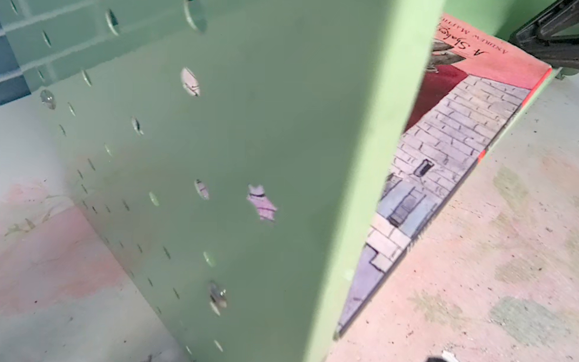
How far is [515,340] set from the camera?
0.859 feet

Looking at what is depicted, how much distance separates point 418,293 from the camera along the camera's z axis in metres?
0.277

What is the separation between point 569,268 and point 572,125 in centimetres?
18.6

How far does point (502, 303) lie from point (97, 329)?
262 mm

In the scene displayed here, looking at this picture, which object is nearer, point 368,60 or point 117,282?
point 368,60

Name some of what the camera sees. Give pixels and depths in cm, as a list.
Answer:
- shelf (256, 37): 5.8 cm

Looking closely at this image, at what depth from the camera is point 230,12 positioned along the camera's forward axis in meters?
0.060

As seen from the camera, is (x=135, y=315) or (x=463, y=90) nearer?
(x=463, y=90)

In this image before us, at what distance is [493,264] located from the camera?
29.7 centimetres

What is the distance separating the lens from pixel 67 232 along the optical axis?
284 millimetres

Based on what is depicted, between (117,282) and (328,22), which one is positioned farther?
(117,282)

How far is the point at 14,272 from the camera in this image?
26.3 centimetres

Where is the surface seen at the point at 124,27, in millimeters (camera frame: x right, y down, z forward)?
(-39, -34, 90)

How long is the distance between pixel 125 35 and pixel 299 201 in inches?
2.33

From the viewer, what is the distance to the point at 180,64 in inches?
3.06

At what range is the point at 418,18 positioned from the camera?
0.043m

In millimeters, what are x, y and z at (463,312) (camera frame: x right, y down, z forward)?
(115, 81, 270)
